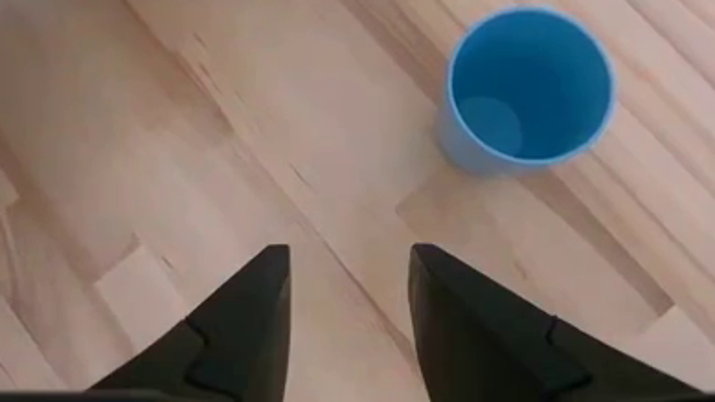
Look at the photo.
### Ranking the surface at (17, 320) and the surface at (578, 105) by distance from the camera, which comes out farther? Answer in a sentence.
That's the surface at (17, 320).

### distance camera the blue cup near (526, 89)
Tell me briefly.
Depth: 14.3 inches.

### Compute the depth of the surface at (363, 129) in camera coordinates. Answer in a sentence.
It's 15.3 inches away.

### Estimate the distance from the camera to the surface at (680, 246). Tell me briefly.
Depth: 15.1 inches.

### What depth would a depth sensor at the camera report for the surface at (328, 105)? Tell me briefly.
Estimated at 15.4 inches.

### What's the camera's distance to the surface at (563, 274)? Answer in a sentence.
I'd say 15.0 inches.

### does the surface at (396, 162) exceed 40 inches in distance from the camera
Write 1 for yes and 0 for no.
0

